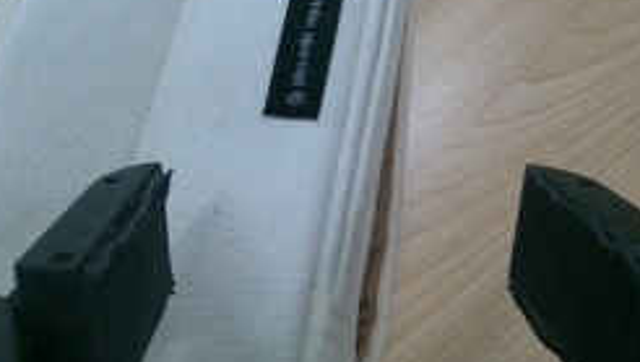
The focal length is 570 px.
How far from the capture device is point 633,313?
7.3 centimetres

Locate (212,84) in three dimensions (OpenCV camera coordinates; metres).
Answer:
(-0.032, -0.028, 0.165)

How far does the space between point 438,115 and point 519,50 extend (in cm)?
3.9

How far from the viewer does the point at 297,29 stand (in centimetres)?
16.9

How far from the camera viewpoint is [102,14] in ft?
0.571

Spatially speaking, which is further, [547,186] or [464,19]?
[464,19]

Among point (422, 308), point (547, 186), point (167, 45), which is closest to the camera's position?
point (547, 186)

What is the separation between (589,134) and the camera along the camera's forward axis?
18.0 centimetres

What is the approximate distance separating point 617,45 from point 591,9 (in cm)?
1.6

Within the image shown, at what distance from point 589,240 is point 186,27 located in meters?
0.134

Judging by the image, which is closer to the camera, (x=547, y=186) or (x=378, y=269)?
(x=547, y=186)

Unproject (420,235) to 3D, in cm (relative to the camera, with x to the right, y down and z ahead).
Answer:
(2.8, 1.6, 16.0)

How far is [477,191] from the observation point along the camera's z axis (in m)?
0.168

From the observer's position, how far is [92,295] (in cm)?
7.0

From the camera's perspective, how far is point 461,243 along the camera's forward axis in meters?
0.161

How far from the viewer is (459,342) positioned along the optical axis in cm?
15.0

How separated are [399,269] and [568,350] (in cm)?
7.1

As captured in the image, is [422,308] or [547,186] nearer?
[547,186]

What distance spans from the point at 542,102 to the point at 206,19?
0.108m

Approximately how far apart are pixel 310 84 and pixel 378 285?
0.194 ft

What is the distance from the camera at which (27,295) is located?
0.070 m

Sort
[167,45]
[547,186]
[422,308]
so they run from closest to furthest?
[547,186] < [422,308] < [167,45]

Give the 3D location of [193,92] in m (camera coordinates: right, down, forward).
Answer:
(-0.037, -0.026, 0.165)
